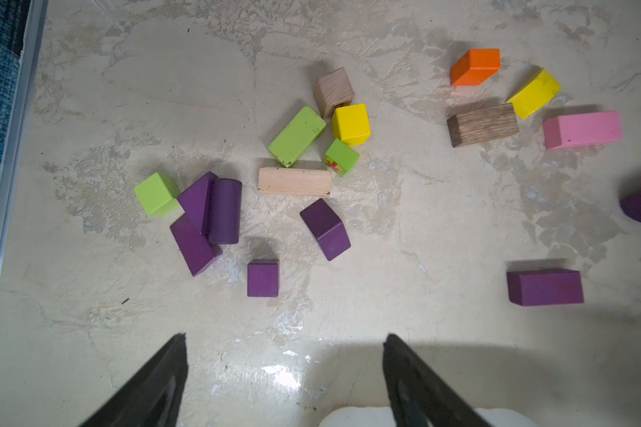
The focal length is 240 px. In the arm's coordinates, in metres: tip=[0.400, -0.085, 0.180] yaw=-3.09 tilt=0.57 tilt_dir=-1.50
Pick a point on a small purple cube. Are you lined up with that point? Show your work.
Small purple cube: at (262, 269)
Spot straight below the gripper: (288, 276)
Offset right in the picture ~ -0.024 m
Offset up in the picture ~ 0.010 m
Picture right, in the arm's axes = (cos(yaw), sin(yaw)) = (cos(-3.09), sin(-3.09)) = (-0.999, -0.052)
Picture up, in the arm's axes = (-sin(yaw), cos(yaw)) = (0.052, -0.999)
Move = offset right * picture right + offset up * picture up = -0.024 * (-0.999, -0.052) + 0.010 * (0.052, -0.999) = (0.024, -0.009) m
Target = tip + move = (0.400, -0.085) + (0.024, -0.009) = (0.424, -0.094) m
Distance to move = sqrt(0.024**2 + (-0.009)**2) = 0.026 m
Lined up (within 0.02 m)? 0.026 >= 0.02, so no
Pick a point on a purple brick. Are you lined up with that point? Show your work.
Purple brick: at (542, 287)
Spot straight below the gripper: (288, 276)
Offset right in the picture ~ 0.247 m
Offset up in the picture ~ -0.008 m
Picture right, in the arm's axes = (cos(yaw), sin(yaw)) = (cos(-3.09), sin(-3.09)) = (-0.999, -0.052)
Picture up, in the arm's axes = (-sin(yaw), cos(yaw)) = (0.052, -0.999)
Move = offset right * picture right + offset up * picture up = 0.247 * (-0.999, -0.052) + (-0.008) * (0.052, -0.999) = (-0.247, -0.005) m
Target = tip + move = (0.400, -0.085) + (-0.247, -0.005) = (0.153, -0.090) m
Distance to move = sqrt((-0.247)**2 + (-0.005)**2) = 0.247 m
Lined up (within 0.02 m)? 0.247 >= 0.02, so no
